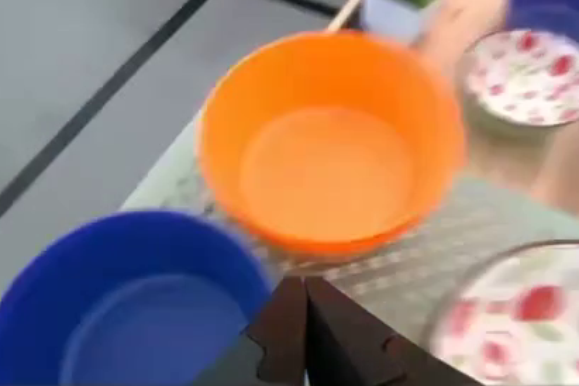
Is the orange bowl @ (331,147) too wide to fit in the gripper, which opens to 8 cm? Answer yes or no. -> Yes
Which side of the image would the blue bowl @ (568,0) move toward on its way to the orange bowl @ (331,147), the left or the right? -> left
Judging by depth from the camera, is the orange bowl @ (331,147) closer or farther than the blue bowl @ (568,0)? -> closer
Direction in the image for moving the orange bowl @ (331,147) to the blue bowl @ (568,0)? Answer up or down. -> up
